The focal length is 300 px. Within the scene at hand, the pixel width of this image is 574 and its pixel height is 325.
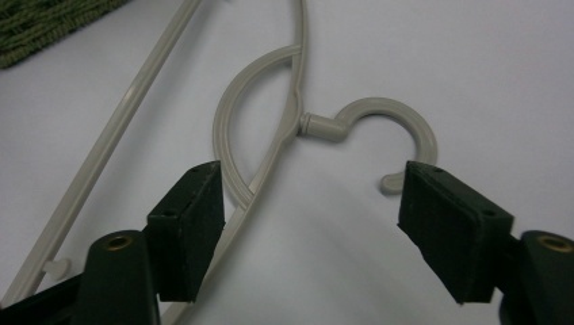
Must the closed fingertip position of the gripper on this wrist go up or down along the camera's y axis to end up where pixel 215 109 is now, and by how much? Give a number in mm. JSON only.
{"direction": "up", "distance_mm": 42}

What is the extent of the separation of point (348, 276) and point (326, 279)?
0.01 m

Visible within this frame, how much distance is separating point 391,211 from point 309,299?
0.212ft

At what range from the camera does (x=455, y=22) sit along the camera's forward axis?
0.22m

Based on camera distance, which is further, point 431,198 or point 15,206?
point 15,206

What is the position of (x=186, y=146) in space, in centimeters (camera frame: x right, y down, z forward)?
(-6.3, -1.0, 18.4)

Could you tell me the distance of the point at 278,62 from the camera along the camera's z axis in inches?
7.98

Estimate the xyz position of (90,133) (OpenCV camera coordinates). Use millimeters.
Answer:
(-129, -19, 191)

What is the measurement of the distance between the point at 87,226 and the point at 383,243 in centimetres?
16.4

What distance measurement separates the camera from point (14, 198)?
173mm

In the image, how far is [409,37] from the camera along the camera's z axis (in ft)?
0.71

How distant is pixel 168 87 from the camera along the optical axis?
205 millimetres

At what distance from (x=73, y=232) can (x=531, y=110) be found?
0.29 metres

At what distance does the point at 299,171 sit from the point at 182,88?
0.10 meters

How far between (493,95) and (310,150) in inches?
5.06

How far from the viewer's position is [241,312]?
5.66 inches

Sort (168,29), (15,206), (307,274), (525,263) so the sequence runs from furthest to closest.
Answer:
(168,29) → (15,206) → (307,274) → (525,263)

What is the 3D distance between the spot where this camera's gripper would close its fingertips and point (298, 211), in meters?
0.06

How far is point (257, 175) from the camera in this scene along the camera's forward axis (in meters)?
0.17

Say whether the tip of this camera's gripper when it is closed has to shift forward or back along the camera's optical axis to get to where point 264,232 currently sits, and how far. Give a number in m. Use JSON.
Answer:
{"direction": "forward", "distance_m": 0.048}

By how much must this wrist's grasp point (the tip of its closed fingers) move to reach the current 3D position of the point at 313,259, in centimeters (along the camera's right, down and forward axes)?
(0.5, 4.4, 4.1)

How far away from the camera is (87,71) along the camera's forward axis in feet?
0.70

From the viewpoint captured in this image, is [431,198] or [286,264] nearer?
[431,198]

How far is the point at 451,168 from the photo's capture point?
0.17 m

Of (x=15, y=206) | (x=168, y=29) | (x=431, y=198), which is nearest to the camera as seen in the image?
(x=431, y=198)

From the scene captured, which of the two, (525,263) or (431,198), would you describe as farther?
(431,198)

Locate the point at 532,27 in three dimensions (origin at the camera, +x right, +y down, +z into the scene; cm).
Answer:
(18.3, -10.0, 21.7)
